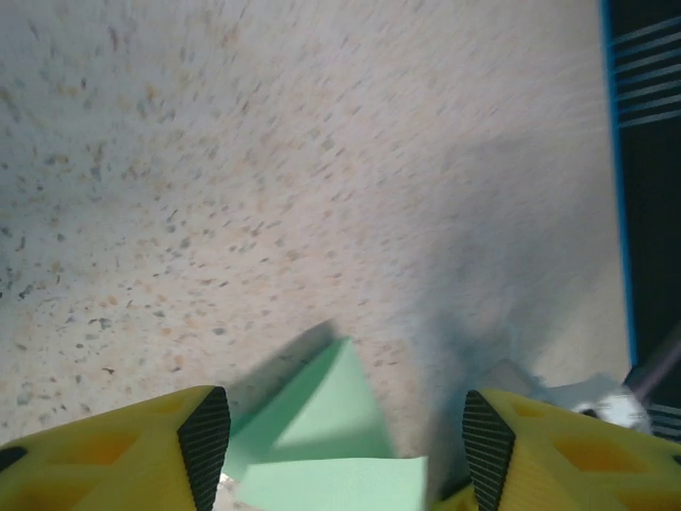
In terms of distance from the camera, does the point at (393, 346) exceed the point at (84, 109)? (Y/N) Y
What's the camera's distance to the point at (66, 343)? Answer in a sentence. The estimated depth of the point at (66, 343) from the camera is 12.3 cm.
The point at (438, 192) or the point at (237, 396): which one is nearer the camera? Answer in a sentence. Between the point at (438, 192) and the point at (237, 396), the one that comes first in depth is the point at (237, 396).
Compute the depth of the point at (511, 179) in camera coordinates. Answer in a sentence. The distance from the camera to the point at (511, 179) is 32.8 cm.
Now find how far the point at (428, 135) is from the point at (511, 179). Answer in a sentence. The straight-line distance between the point at (511, 179) and the point at (428, 135) is 11.3 cm.
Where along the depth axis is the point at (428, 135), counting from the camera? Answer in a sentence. The distance from the camera to the point at (428, 135) is 25.2 cm.
